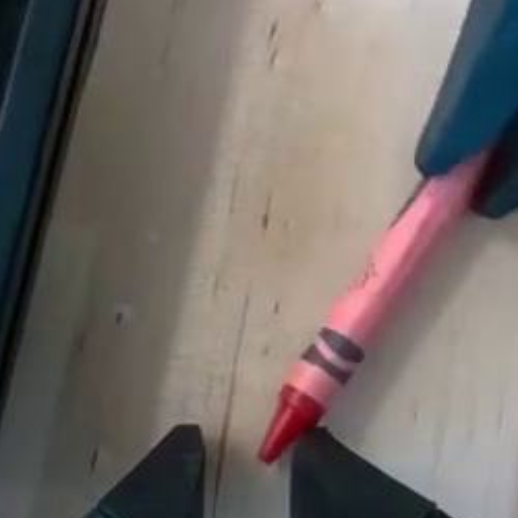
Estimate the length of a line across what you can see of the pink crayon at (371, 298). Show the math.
True size ≈ 5.8 cm
Endpoints: (261, 459), (466, 162)
Size in the image = √((466 − 261)² + (459 − 162)²) = 361 px
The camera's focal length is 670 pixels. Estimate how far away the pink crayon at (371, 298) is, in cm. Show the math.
Depth = focal length × true size ÷ size in the image = 670 × 5.8 ÷ 361 = 10.8 cm
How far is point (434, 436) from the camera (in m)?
0.11
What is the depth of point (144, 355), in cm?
11.1
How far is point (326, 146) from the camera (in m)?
0.12
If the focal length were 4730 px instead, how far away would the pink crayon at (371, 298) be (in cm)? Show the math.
Depth = focal length × true size ÷ size in the image = 4730 × 5.8 ÷ 361 = 76.0 cm
